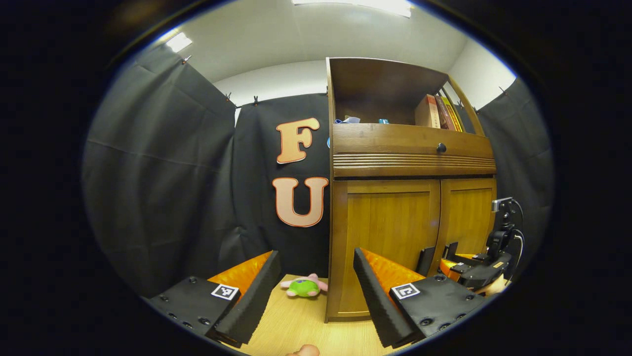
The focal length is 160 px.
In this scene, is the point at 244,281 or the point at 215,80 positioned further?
the point at 215,80

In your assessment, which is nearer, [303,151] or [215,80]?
[303,151]

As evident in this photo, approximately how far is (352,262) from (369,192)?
20.1 cm

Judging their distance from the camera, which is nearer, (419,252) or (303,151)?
(419,252)

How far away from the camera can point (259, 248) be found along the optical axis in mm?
905

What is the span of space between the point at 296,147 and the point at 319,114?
1.028 ft

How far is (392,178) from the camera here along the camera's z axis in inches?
13.30

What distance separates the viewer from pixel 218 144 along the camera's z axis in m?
0.840

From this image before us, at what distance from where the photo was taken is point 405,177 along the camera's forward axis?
0.333 metres

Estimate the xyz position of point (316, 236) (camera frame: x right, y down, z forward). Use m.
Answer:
(0.013, 0.383, 0.902)

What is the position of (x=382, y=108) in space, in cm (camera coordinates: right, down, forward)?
(39.8, -47.7, 78.0)

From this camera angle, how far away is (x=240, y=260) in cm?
77.9

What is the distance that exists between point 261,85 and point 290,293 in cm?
213.7

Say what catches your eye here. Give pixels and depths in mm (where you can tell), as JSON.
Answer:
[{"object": "round knob", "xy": [440, 148], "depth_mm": 309}, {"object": "wooden shoe cabinet", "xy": [384, 222], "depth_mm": 333}, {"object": "wooden floor", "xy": [296, 321]}]

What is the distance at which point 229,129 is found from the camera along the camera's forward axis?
0.977m

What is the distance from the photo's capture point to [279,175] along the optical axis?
965 mm

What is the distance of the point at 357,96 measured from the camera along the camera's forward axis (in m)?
0.763

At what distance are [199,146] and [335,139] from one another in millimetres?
749
